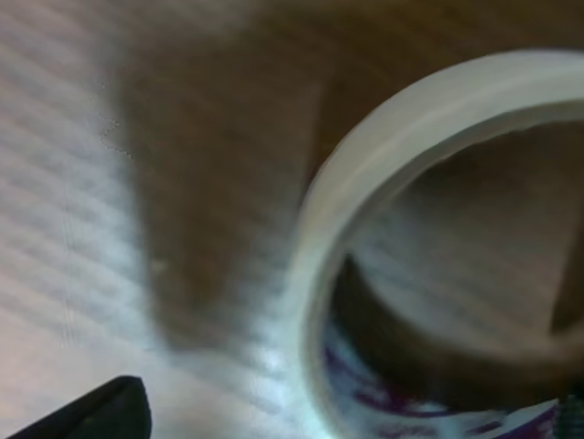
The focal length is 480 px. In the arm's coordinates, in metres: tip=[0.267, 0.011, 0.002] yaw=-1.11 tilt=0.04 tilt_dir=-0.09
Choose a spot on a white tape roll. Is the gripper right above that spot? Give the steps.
White tape roll: at (515, 90)
Spot straight below the gripper: (342, 405)
Gap right in the image ≈ 0.022 m
Gap up in the image ≈ 0.062 m
Image right, in the arm's axes = (cos(yaw), sin(yaw)) = (cos(-1.11), sin(-1.11)) = (0.445, -0.896)
Image up, in the arm's axes = (-sin(yaw), cos(yaw)) = (0.896, 0.445)
Move = gap right × image right + gap up × image up = 0.022 × (0.445, -0.896) + 0.062 × (0.896, 0.445) = (0.065, 0.008) m
Goal = tip + move = (0.267, 0.011) + (0.065, 0.008) = (0.332, 0.019) m
Length of the move = √(0.065² + 0.008²) = 0.065 m
Lined up (within 0.02 m)? 0.065 ≥ 0.02, so no
